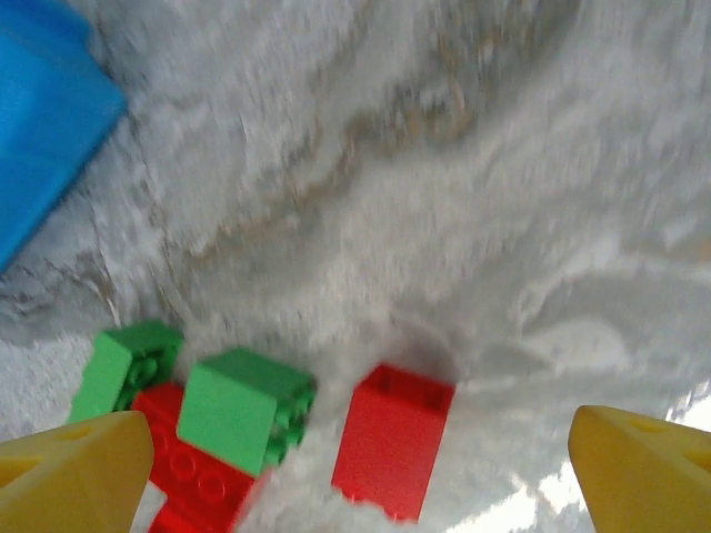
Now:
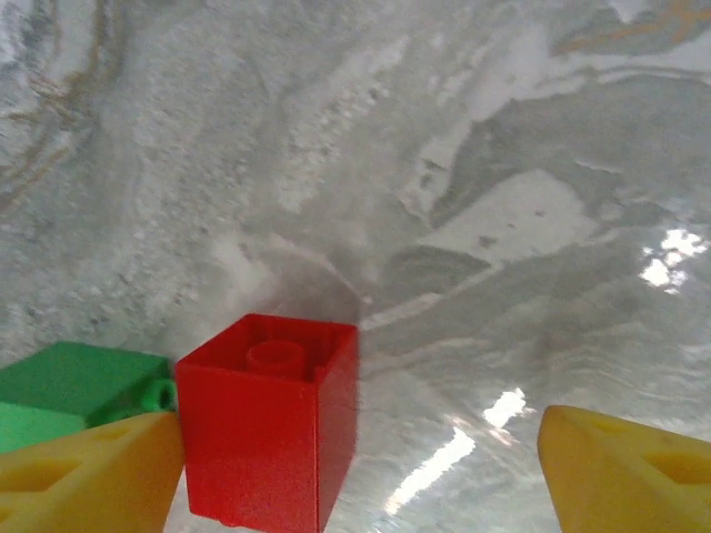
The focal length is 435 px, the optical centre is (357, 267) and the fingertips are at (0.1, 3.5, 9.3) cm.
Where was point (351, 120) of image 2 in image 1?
[485, 256]
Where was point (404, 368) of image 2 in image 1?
[480, 424]
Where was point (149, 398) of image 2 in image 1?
[303, 400]
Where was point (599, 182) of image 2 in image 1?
[638, 334]
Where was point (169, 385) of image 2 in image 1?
[314, 396]
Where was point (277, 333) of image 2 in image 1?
[398, 378]
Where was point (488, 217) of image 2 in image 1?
[561, 337]
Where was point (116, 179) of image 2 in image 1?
[318, 252]
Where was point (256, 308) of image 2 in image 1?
[386, 357]
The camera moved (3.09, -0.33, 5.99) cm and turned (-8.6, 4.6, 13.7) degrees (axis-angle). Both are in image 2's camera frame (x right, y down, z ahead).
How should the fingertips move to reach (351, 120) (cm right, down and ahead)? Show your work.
Match in image 1: (485, 256)
Lens distortion: small
Without the rotation = (485, 256) rotated by (8.6, -4.6, -13.7) degrees = (436, 165)
Parallax in x = 436 - 351 = 85 px
Pixels from centre = 436 - 357 = 79 px
Depth = (focal length * move right - pixels from centre * move ahead) / parallax = (435 * 3.09 - 79 * 5.99) / 85 = (1344.15 - 473.21) / 85 = 870.94 / 85 = 10.2 cm
Right of the camera = (x - centre x) * depth / focal length = (351 - 357) * 10.2 / 435 = -0.1 cm
Down from the camera = (y - centre y) * depth / focal length = (120 - 267) * 10.2 / 435 = -3.4 cm
From the fingertips = (right, down, depth) - fingertips = (-0.1, -3.4, 10.2) - (0.1, 3.5, 9.3) = (-0.2, -6.9, 0.9) cm
Between the fingers? no
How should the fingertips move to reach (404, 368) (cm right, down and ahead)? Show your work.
Match in image 1: (480, 424)
Lens distortion: small
Without the rotation = (480, 424) rotated by (8.6, -4.6, -13.7) degrees = (464, 324)
Parallax in x = 464 - 404 = 60 px
Pixels from centre = 464 - 357 = 107 px
Depth = (focal length * move right - pixels from centre * move ahead) / parallax = (435 * 3.09 - 107 * 5.99) / 60 = (1344.15 - 640.93) / 60 = 703.22 / 60 = 11.7 cm
Right of the camera = (x - centre x) * depth / focal length = (404 - 357) * 11.7 / 435 = 1.3 cm
Down from the camera = (y - centre y) * depth / focal length = (368 - 267) * 11.7 / 435 = 2.7 cm
From the fingertips = (right, down, depth) - fingertips = (1.3, 2.7, 11.7) - (0.1, 3.5, 9.3) = (1.2, -0.8, 2.4) cm
Between the fingers? no
